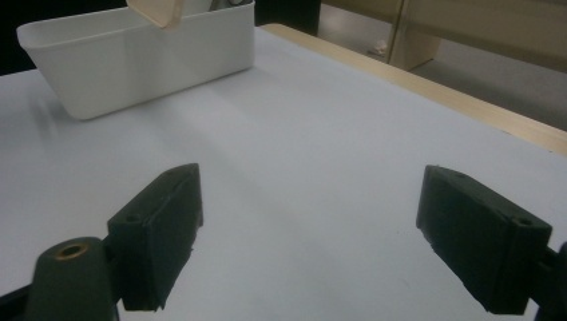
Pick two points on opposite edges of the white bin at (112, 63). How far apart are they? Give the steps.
Real span ≈ 25.6 cm
Edge pixels: (43, 73), (253, 39)
Apparent span = √((253 - 43)² + (73 - 39)²) = 213 px
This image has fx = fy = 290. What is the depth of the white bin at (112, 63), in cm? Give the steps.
Depth = focal length · real span / apparent span = 290 · 25.6 / 213 = 34.9 cm
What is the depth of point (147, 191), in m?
0.08
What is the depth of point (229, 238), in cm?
23.1
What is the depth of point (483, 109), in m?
0.41
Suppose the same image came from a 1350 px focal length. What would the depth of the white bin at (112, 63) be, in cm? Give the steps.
Depth = focal length · real span / apparent span = 1350 · 25.6 / 213 = 162.3 cm
